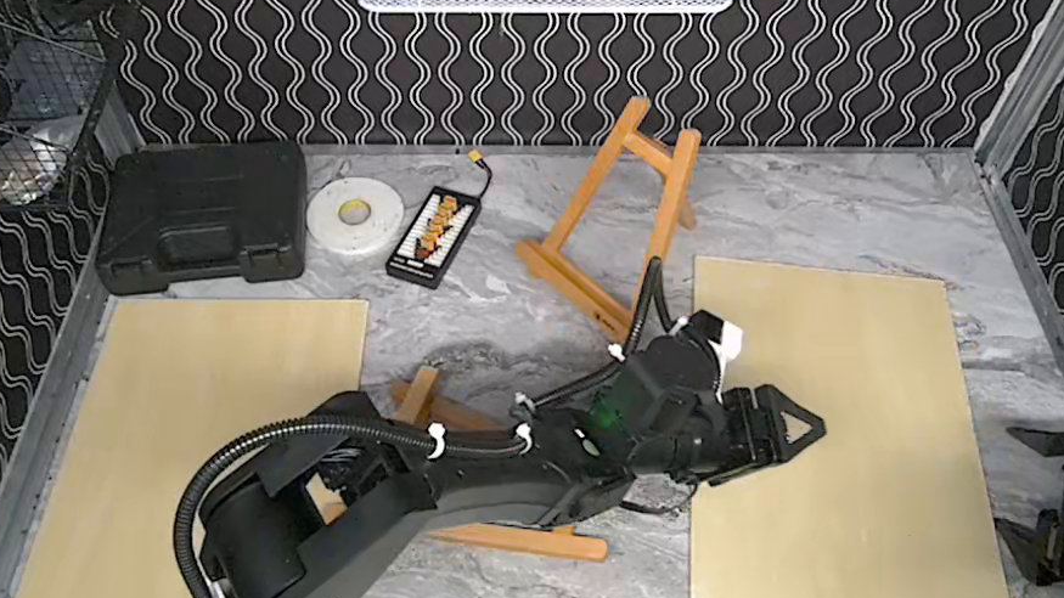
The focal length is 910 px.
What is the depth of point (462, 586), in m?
0.871
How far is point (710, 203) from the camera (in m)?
1.187
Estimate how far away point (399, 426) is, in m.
0.554
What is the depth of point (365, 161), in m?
1.225
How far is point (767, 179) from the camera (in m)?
1.209
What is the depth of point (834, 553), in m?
0.889
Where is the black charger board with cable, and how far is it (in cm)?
(423, 254), 109.8 cm
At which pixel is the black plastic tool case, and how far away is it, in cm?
(176, 216), 108.2 cm
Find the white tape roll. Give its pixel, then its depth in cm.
(354, 219), 115.2 cm
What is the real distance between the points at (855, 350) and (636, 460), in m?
0.425
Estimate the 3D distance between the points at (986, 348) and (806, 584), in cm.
37.2
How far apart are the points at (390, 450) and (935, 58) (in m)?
0.939
